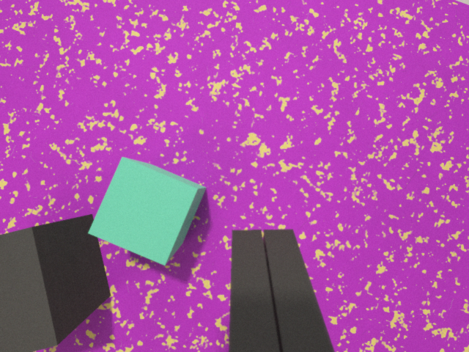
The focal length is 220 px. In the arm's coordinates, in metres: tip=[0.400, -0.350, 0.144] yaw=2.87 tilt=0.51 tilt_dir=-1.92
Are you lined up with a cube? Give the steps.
Cube: at (147, 210)
Spot straight below the gripper: (250, 222)
Offset right in the image ≈ -0.056 m
Offset up in the image ≈ 0.015 m
Image right, in the arm's axes = (cos(yaw), sin(yaw)) = (cos(2.87), sin(2.87)) = (-0.963, 0.268)
Image up, in the arm's axes = (-sin(yaw), cos(yaw)) = (-0.268, -0.963)
Move = offset right · image right + offset up · image up = -0.056 · (-0.963, 0.268) + 0.015 · (-0.268, -0.963) = (0.050, -0.029) m
Goal = tip + move = (0.400, -0.350) + (0.050, -0.029) = (0.450, -0.379) m
Length of the move = √(0.050² + (-0.029)²) = 0.058 m
Lined up (within 0.02 m)? 0.058 ≥ 0.02, so no
